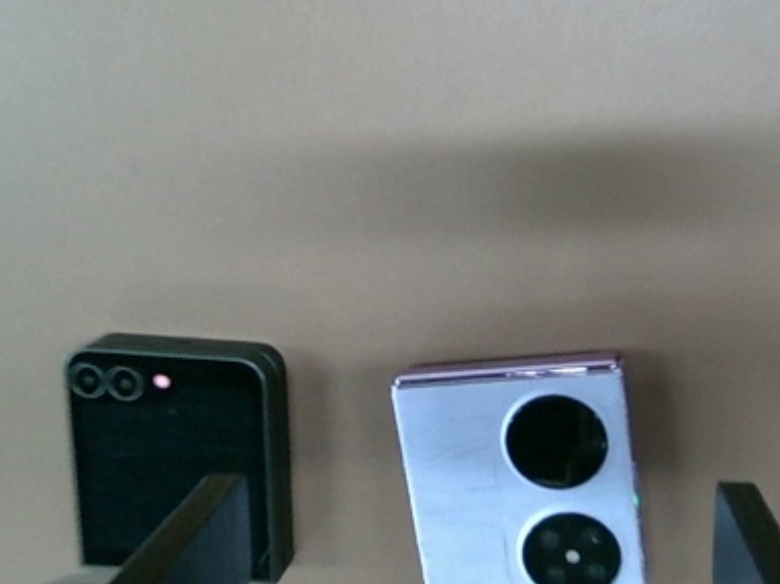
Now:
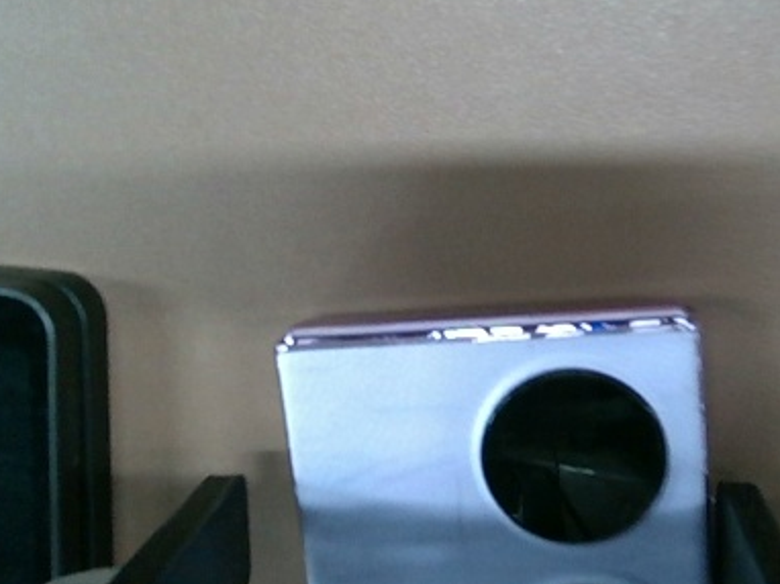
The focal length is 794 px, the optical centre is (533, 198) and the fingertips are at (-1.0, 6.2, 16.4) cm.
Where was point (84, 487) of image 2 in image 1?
[280, 467]
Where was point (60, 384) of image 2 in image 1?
[269, 409]
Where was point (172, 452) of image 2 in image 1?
[332, 446]
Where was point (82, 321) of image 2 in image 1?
[276, 371]
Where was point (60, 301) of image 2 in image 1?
[263, 361]
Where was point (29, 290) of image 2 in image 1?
[247, 356]
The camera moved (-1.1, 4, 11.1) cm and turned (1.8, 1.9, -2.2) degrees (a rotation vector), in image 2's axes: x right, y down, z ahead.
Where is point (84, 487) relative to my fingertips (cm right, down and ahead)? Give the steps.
In image 1: (280, 467)
Lens distortion: small
Without the rotation = (280, 467) rotated by (-1.8, -1.9, 2.2) degrees = (237, 488)
Parallax in x = 237 - 84 = 153 px
Pixels from centre = 237 - 533 = -296 px
Depth = (focal length * move right - pixels from centre * move ahead) / parallax = (794 * (-1.1) - (-296) * 11.1) / 153 = (-873.4 - (-3285.6)) / 153 = 2412.2 / 153 = 15.8 cm
Right of the camera = (x - centre x) * depth / focal length = (84 - 533) * 15.8 / 794 = -8.9 cm
Down from the camera = (y - centre y) * depth / focal length = (487 - 198) * 15.8 / 794 = 5.8 cm
From the fingertips = (right, down, depth) - fingertips = (-8.9, 5.8, 15.8) - (-1.0, 6.2, 16.4) = (-7.9, -0.4, -0.6) cm
Between the fingers? no
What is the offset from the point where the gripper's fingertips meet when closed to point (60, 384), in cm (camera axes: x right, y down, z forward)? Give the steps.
In image 1: (269, 409)
Lens distortion: small
Without the rotation = (269, 409) rotated by (-1.8, -1.9, 2.2) degrees = (228, 428)
Parallax in x = 228 - 60 = 168 px
Pixels from centre = 228 - 533 = -305 px
Depth = (focal length * move right - pixels from centre * move ahead) / parallax = (794 * (-1.1) - (-305) * 11.1) / 168 = (-873.4 - (-3385.5)) / 168 = 2512.1 / 168 = 15.0 cm
Right of the camera = (x - centre x) * depth / focal length = (60 - 533) * 15.0 / 794 = -8.9 cm
Down from the camera = (y - centre y) * depth / focal length = (384 - 198) * 15.0 / 794 = 3.5 cm
From the fingertips = (right, down, depth) - fingertips = (-8.9, 3.5, 15.0) - (-1.0, 6.2, 16.4) = (-7.9, -2.7, -1.4) cm
Between the fingers? no
